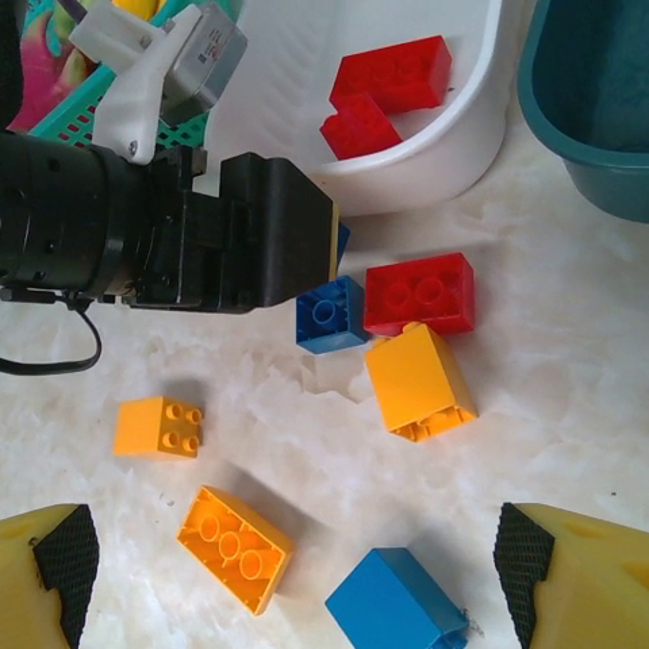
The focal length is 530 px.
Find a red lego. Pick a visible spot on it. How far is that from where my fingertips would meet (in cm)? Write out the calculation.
Where the fingertips would meet: at (298, 531), depth ≈ 9.3 cm
Red lego: at (431, 291), depth ≈ 24.4 cm
Forward = object depth - fingertip depth = 24.4 - 9.3 = 15.1 cm
Right of the fingertips ≈ 6.2 cm
Down from the fingertips ≈ -5.3 cm
Total distance = √(forward² + right² + down²) = √(15.1² + 6.2² + (-5.3)²) = 17.2 cm
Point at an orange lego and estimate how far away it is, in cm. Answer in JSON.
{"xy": [238, 546], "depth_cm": 25.5}
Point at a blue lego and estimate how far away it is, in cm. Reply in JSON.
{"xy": [390, 605], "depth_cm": 19.8}
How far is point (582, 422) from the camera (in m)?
0.210
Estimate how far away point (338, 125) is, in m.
0.283
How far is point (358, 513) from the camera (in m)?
0.250
